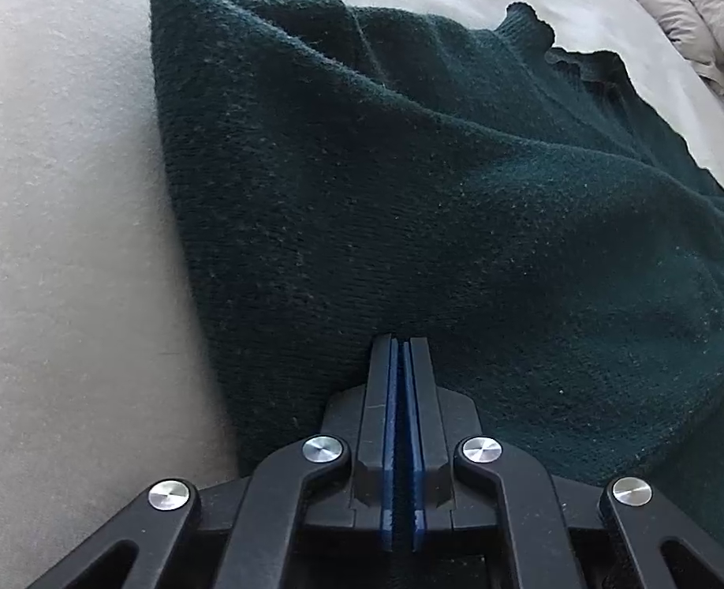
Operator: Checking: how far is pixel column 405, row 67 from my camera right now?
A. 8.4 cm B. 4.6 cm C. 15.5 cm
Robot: C.
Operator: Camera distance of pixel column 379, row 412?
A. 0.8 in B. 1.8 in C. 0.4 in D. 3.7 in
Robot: D.
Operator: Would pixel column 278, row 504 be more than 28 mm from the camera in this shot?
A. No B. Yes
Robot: B.
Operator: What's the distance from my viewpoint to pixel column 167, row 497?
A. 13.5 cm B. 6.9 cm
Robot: B.
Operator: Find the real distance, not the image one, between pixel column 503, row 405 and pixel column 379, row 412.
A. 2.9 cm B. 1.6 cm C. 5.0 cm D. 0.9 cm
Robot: C.
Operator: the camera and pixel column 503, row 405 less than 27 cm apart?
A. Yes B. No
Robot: A.
